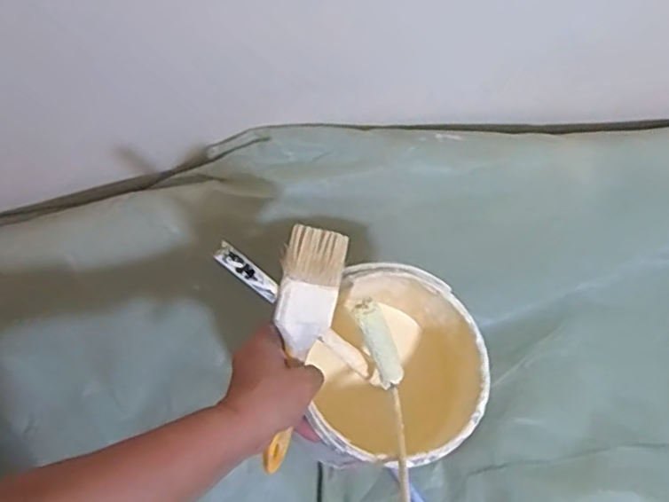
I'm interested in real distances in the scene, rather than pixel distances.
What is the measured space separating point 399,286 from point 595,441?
388mm

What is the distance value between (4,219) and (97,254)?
0.460 feet

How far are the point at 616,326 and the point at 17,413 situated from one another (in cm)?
83.6

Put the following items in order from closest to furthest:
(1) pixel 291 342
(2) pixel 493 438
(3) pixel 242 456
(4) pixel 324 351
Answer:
(3) pixel 242 456
(1) pixel 291 342
(4) pixel 324 351
(2) pixel 493 438

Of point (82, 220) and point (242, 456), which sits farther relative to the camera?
point (82, 220)

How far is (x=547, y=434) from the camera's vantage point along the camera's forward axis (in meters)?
0.826

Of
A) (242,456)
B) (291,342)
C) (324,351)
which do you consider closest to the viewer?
(242,456)

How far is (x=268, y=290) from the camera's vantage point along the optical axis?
50.4 cm

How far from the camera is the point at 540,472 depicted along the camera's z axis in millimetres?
803

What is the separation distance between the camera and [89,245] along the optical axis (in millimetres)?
727

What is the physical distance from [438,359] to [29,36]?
55.3 centimetres

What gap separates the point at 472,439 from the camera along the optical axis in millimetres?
837

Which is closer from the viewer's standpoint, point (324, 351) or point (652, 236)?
point (324, 351)

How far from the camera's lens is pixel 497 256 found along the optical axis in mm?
859

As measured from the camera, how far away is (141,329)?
82.7 centimetres

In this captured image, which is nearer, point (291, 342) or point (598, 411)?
point (291, 342)

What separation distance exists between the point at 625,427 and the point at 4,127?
86.9cm

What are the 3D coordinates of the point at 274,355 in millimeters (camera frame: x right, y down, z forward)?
(-48, 84, 509)

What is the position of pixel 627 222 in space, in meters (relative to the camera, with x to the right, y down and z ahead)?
(0.401, -0.039, 0.868)

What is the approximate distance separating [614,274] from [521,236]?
173mm

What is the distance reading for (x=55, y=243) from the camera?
72.9 centimetres

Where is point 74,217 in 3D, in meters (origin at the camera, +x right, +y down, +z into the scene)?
(-0.303, -0.039, 0.738)

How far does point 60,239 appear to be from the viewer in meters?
0.730
